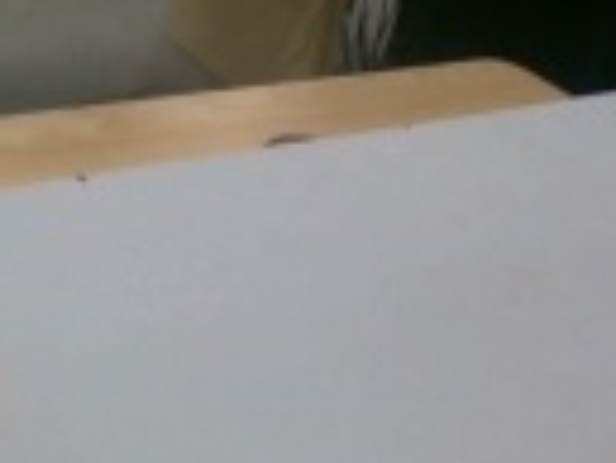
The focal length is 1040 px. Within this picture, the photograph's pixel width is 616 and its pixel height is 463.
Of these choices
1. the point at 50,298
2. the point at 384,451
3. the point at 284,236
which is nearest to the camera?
the point at 384,451

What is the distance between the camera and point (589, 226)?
1.731ft

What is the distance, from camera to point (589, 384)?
0.41 m

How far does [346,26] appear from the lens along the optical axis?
2005 mm

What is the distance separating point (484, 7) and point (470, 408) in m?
1.28

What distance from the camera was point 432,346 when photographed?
41.2cm

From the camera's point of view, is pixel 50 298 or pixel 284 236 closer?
pixel 50 298

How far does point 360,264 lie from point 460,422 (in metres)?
0.10

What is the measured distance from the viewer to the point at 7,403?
1.101 ft

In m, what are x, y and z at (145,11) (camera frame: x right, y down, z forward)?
(-0.382, -0.513, 2.533)

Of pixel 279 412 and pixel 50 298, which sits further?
pixel 50 298

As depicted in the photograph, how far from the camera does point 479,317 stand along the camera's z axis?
435 mm

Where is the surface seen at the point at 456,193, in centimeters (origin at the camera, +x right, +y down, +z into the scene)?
(7.6, -1.8, 53.4)

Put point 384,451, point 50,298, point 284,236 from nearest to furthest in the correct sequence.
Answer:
1. point 384,451
2. point 50,298
3. point 284,236

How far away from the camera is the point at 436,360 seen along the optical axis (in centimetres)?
40.3

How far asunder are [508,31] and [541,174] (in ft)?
3.51

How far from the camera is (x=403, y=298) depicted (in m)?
0.44

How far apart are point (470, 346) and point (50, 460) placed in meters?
0.18

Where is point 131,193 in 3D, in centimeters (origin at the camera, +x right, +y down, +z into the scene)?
(-7.9, -1.6, 47.0)

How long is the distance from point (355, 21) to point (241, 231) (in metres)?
1.58

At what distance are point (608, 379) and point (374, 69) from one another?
1631mm

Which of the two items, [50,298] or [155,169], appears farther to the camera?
[155,169]

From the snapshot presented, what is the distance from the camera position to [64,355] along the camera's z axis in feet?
1.19
